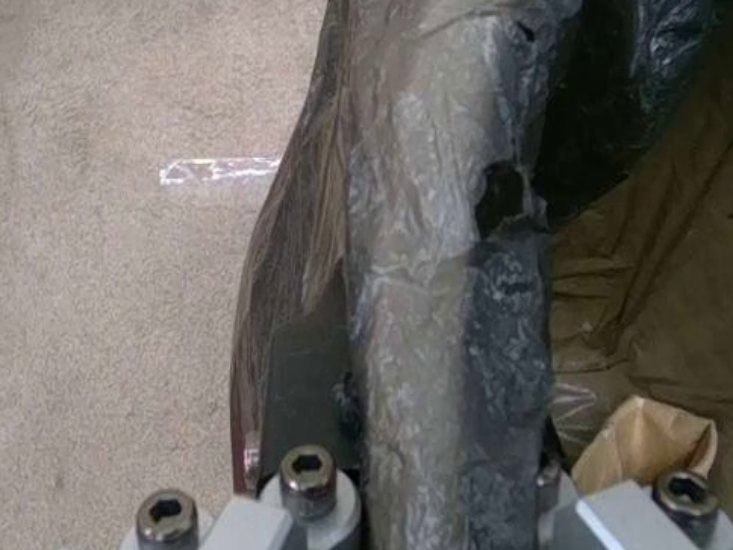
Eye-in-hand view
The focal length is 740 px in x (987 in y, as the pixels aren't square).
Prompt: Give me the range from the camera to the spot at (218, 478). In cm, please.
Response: 51.9

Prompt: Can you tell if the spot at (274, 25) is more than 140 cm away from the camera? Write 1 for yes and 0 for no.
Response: 0

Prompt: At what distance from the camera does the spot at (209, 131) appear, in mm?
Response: 650

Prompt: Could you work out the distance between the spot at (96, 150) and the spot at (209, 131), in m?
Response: 0.101

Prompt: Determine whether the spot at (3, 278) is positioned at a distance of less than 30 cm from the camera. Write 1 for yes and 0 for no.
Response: 0

